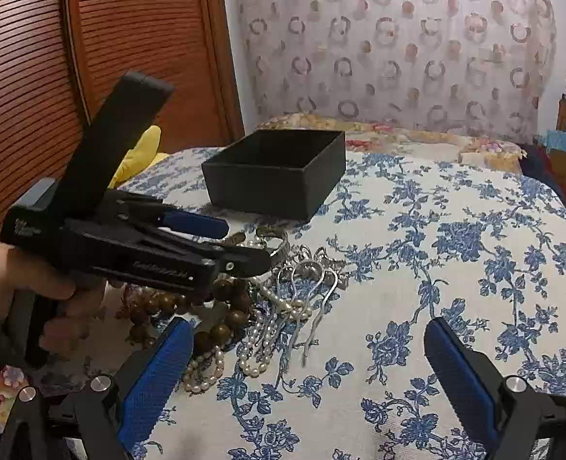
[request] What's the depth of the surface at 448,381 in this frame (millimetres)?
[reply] Approx. 79 millimetres
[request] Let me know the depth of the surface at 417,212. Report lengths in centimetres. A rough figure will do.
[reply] Approx. 29 centimetres
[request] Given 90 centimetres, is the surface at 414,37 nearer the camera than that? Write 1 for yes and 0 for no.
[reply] 0
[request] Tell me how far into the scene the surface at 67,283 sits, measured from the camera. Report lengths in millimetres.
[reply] Approx. 131 millimetres
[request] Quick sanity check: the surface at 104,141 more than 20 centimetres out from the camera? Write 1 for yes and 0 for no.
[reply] 0
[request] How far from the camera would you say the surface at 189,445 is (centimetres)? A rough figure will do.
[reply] Approx. 13 centimetres
